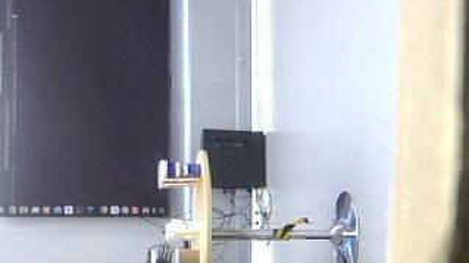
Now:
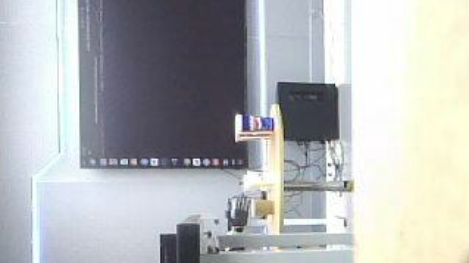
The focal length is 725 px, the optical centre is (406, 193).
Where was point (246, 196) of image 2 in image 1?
[169, 245]
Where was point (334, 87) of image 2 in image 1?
[262, 135]
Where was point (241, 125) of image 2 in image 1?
[166, 172]
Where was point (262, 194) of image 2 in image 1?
[185, 243]
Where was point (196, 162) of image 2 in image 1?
[114, 210]
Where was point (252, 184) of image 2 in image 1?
[175, 233]
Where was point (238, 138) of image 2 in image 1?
[162, 185]
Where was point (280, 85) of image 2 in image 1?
[205, 133]
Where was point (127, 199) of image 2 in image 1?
[37, 249]
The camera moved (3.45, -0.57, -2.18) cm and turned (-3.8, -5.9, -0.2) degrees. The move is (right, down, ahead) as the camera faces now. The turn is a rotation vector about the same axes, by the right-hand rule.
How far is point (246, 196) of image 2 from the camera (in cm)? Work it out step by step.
Same point in image 1: (169, 245)
Lens distortion: small
Corrected for the turn = (169, 245) rotated by (3.8, 5.9, 0.2) degrees = (250, 195)
Shift in x = 250 - 246 = 4 px, too small to triangulate
Estimated depth ≈ 557.9 cm
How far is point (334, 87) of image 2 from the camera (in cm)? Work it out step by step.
Same point in image 1: (262, 135)
Lens distortion: small
Corrected for the turn = (262, 135) rotated by (3.8, 5.9, 0.2) degrees = (338, 87)
Shift in x = 338 - 334 = 4 px, too small to triangulate
Estimated depth ≈ 582.0 cm
